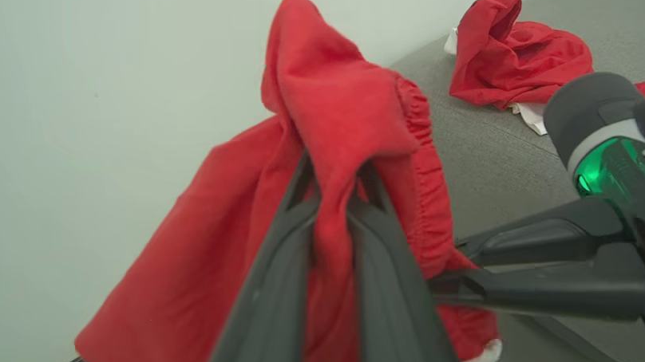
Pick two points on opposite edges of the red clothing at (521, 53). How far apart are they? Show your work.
Physical size ≈ 16.3 cm
Edge pixels: (457, 45), (591, 63)
Apparent size = √((591 - 457)² + (63 - 45)²) = 135 px
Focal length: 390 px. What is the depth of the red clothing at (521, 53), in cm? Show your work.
Depth = focal length × physical size / apparent size = 390 × 16.3 / 135 = 47.1 cm
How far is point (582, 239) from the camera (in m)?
0.146
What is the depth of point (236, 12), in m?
0.517
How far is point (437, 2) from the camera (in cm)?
77.0
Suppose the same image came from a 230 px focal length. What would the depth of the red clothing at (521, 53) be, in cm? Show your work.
Depth = focal length × physical size / apparent size = 230 × 16.3 / 135 = 27.8 cm
